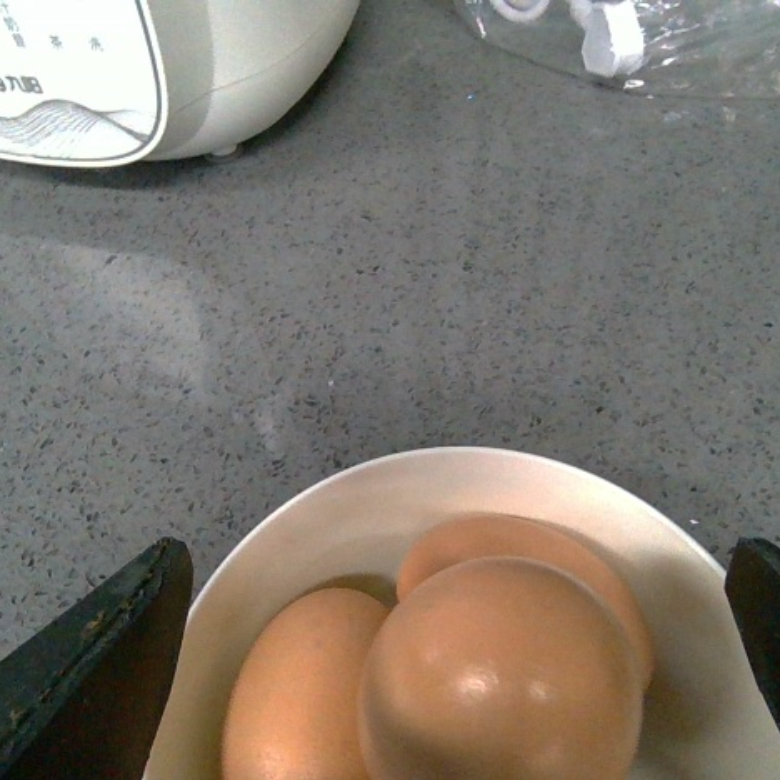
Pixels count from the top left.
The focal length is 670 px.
Gripper needs to go left or right to reach the bowl @ (x=710, y=745)? Answer: Right.
Measure the sideways offset of the white appliance @ (x=40, y=82) from the jaws. Answer: Left 137 mm.
How far to go forward till I'm level with the white appliance @ (x=40, y=82)? Answer: 190 mm.
